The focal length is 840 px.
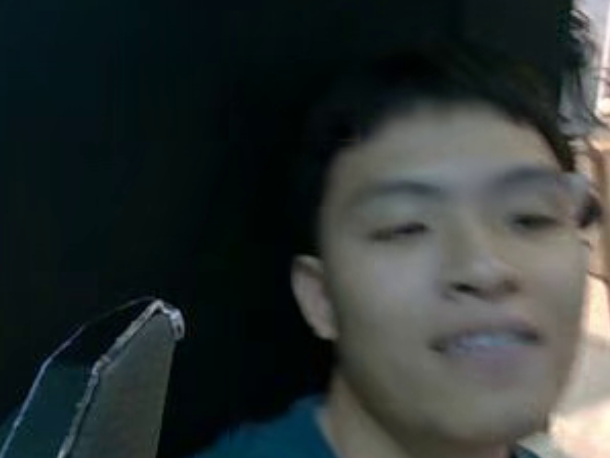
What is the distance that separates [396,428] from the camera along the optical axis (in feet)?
1.370

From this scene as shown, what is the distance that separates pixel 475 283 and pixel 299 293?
0.118 meters

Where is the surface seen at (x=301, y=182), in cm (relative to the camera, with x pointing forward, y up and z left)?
(45.8, 2.5, 0.1)

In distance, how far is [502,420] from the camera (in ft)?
1.268

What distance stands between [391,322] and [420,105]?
0.107 meters

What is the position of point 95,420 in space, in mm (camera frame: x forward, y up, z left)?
(81, -18, 20)

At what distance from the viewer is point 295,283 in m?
0.468

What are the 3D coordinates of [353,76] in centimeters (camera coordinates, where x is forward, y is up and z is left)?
(44.0, 8.0, -2.6)

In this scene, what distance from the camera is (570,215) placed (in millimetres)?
422

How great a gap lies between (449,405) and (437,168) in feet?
0.370

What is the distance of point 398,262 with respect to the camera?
15.72 inches

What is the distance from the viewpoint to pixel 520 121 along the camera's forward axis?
40.8 centimetres

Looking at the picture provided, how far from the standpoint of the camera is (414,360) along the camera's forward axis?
15.60 inches

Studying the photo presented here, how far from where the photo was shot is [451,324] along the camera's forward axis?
1.266 feet

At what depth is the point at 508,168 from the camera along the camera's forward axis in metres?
0.395
